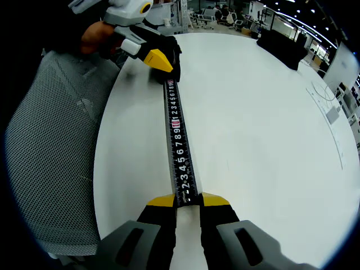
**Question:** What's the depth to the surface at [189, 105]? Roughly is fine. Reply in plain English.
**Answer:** The camera sees the surface at [189, 105] at a depth of 7 inches.

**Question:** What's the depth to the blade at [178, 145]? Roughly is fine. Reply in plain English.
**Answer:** The camera sees the blade at [178, 145] at a depth of 6 inches.

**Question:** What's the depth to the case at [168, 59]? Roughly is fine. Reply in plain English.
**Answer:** The camera sees the case at [168, 59] at a depth of 7 inches.

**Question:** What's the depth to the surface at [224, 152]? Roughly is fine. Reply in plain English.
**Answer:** The camera sees the surface at [224, 152] at a depth of 6 inches.

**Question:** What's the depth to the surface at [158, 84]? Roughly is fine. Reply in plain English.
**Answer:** The camera sees the surface at [158, 84] at a depth of 8 inches.

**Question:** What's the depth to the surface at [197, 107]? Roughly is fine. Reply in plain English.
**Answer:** The camera sees the surface at [197, 107] at a depth of 7 inches.

